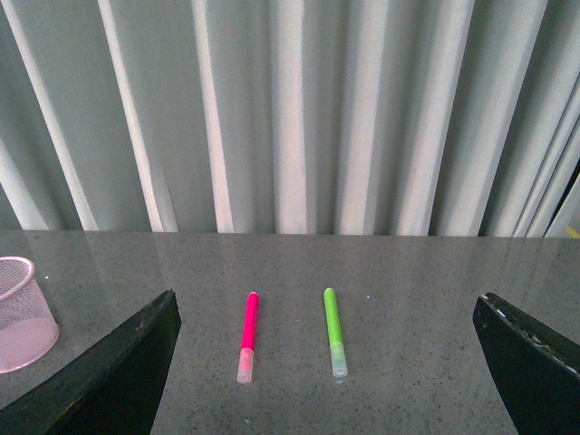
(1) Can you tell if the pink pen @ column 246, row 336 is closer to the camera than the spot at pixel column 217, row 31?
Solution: yep
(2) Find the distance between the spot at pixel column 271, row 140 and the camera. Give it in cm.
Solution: The depth is 63 cm.
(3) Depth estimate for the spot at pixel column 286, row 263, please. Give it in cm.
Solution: Roughly 59 cm.
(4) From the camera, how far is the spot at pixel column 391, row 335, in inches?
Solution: The spot at pixel column 391, row 335 sits about 18 in away.
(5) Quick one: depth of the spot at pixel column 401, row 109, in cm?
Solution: I'd say 59 cm.
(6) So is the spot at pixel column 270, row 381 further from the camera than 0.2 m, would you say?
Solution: yep
